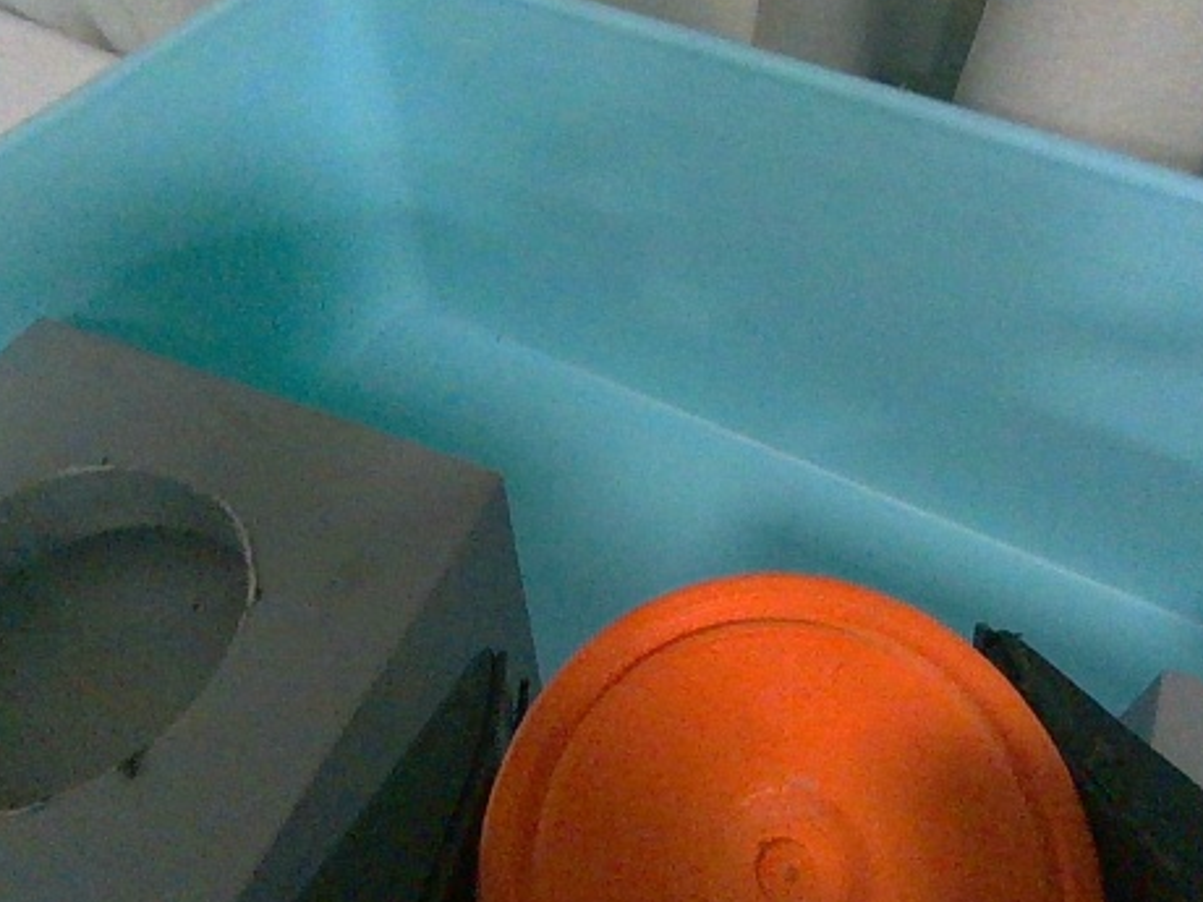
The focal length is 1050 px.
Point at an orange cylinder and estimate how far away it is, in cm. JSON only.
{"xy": [796, 830], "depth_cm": 7.8}
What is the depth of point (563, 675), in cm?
8.3
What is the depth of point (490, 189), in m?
0.262
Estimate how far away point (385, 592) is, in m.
0.145
